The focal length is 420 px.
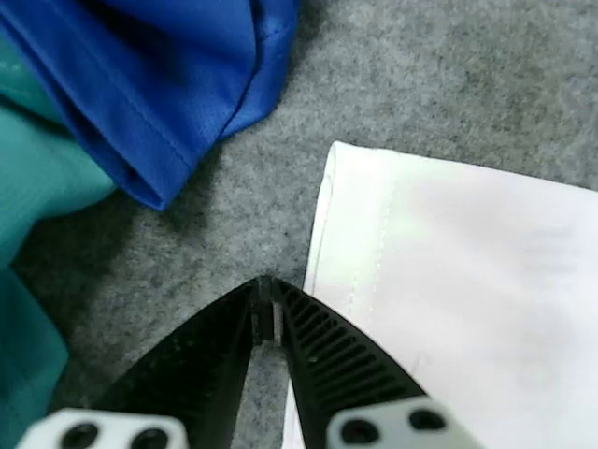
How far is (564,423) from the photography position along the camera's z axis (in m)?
0.137

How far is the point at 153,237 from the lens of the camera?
131 millimetres

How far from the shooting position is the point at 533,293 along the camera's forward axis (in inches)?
5.32

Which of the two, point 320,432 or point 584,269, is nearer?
point 320,432

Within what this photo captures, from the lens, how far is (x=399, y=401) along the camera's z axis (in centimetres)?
7.7

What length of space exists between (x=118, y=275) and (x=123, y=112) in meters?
0.054

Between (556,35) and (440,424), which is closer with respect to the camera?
(440,424)

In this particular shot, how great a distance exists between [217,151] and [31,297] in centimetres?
7.1

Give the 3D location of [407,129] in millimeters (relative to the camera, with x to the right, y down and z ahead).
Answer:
(38, -28, 134)

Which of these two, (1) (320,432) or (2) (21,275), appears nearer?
(1) (320,432)

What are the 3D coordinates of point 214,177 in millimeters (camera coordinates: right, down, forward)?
(-23, -13, 132)

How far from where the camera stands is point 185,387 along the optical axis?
0.082 m

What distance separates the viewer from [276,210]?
13.3cm

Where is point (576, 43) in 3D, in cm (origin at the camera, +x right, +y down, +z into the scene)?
(9.2, -5.6, 13.6)

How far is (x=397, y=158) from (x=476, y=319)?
5.7 centimetres

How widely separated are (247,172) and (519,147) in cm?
8.7

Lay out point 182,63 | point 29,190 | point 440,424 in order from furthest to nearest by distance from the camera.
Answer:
point 182,63 → point 29,190 → point 440,424

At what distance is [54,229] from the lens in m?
0.130

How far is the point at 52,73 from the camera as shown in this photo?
0.087 metres

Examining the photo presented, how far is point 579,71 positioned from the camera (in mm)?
136

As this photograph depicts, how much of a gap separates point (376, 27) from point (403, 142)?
3.6cm

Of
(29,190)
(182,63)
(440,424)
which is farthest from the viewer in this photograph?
(182,63)

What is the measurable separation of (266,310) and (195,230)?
0.035 m
